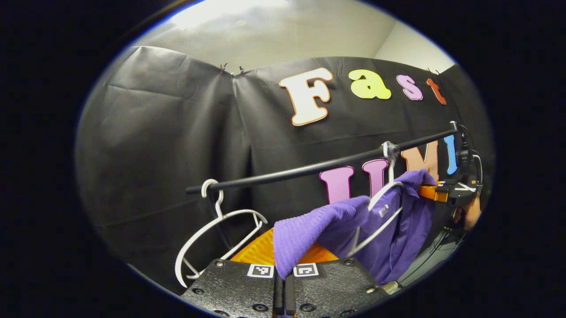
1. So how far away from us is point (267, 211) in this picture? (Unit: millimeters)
577 mm
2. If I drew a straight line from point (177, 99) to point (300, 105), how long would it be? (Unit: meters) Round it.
0.51 m
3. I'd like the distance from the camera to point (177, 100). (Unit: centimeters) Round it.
33 cm
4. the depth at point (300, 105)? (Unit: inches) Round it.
24 in
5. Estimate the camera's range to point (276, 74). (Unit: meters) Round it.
0.64 m
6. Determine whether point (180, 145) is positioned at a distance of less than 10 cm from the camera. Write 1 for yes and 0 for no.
0
